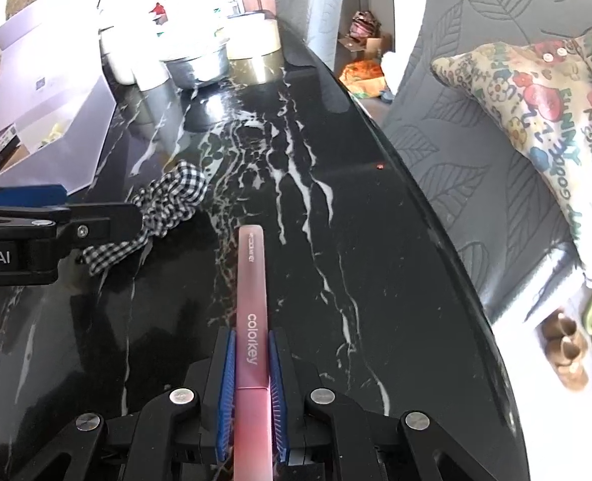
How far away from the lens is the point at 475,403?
0.109 metres

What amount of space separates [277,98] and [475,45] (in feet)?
0.884

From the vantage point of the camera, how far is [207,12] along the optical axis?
1.298 feet

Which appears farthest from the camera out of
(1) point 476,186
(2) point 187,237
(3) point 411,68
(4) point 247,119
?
(3) point 411,68

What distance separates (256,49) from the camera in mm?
413

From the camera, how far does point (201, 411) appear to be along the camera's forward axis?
0.070m

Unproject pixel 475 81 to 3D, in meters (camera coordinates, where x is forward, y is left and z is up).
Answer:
(0.211, -0.160, 0.136)

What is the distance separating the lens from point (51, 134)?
26.6 centimetres

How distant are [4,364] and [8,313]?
1.77 inches

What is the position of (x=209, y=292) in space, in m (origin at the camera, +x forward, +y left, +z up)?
(0.158, 0.046, -0.028)

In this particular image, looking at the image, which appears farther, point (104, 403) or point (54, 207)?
point (104, 403)

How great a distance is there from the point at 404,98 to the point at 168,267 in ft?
1.421

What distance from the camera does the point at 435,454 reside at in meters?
0.055

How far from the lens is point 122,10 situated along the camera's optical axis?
0.326 metres

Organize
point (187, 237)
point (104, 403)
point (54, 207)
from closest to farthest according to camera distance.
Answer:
point (54, 207) < point (104, 403) < point (187, 237)

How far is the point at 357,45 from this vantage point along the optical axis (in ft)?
6.472

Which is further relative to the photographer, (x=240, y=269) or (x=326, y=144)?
(x=326, y=144)

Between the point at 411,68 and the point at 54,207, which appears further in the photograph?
the point at 411,68

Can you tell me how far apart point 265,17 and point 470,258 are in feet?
2.569

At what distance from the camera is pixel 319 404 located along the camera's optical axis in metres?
0.074

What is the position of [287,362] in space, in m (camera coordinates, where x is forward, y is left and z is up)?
(0.094, 0.002, -0.039)

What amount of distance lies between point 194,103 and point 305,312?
11.38 inches

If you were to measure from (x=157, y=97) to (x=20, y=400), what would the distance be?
0.391m
